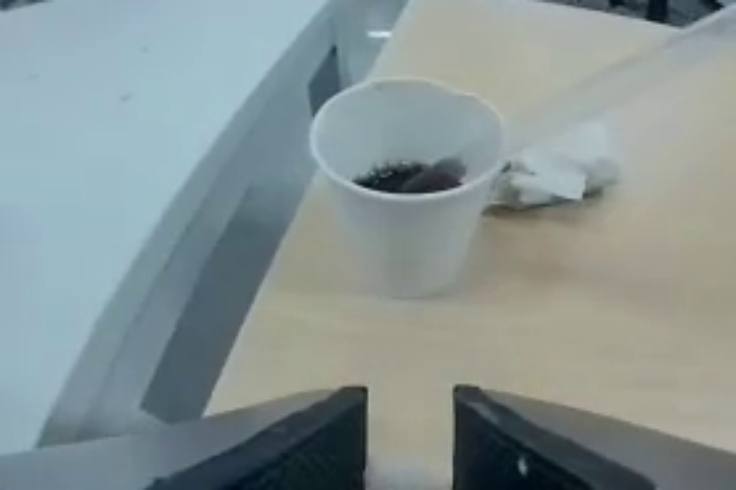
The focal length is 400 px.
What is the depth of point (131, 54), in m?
0.345
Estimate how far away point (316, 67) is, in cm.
40.3
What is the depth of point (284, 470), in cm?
7.2
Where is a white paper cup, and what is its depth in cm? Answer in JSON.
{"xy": [409, 242], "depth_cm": 14.3}
